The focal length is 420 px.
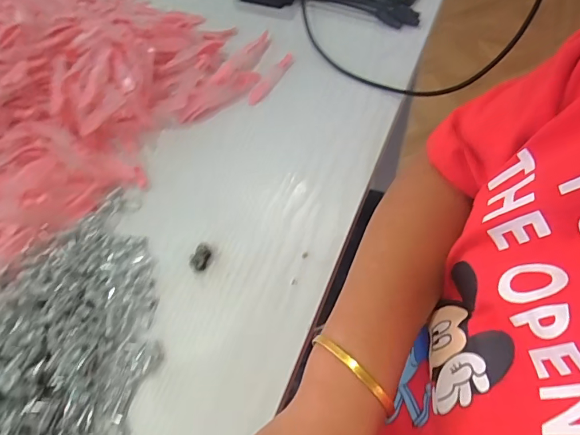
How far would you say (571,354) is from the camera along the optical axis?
0.609ft

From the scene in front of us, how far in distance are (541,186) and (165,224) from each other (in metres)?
0.32

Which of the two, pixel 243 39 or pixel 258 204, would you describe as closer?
pixel 258 204

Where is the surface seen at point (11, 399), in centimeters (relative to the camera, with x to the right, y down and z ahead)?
(-19.5, 12.8, 31.3)

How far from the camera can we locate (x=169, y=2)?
54.8 cm

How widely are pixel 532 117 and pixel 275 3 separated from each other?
391mm

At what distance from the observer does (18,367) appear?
32.0 centimetres

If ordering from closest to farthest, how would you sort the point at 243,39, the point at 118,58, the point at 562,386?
the point at 562,386
the point at 118,58
the point at 243,39

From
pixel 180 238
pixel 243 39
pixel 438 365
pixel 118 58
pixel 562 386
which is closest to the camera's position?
pixel 562 386

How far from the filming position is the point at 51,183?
16.54 inches

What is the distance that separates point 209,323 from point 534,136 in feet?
0.91

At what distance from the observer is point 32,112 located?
1.435 ft

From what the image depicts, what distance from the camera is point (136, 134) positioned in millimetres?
446

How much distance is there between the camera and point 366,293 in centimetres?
26.4

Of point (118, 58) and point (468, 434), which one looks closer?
point (468, 434)

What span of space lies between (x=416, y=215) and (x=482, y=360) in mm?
104

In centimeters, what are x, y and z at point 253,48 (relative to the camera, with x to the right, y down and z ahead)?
(-4.1, -19.4, 48.7)

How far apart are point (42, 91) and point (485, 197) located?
0.44 m

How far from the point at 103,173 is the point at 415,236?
302 mm

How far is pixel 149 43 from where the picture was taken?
18.20 inches

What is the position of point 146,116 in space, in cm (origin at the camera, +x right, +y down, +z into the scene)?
(-14.6, -10.4, 44.5)

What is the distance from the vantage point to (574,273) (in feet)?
0.67

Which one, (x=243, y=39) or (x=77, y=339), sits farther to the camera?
(x=243, y=39)
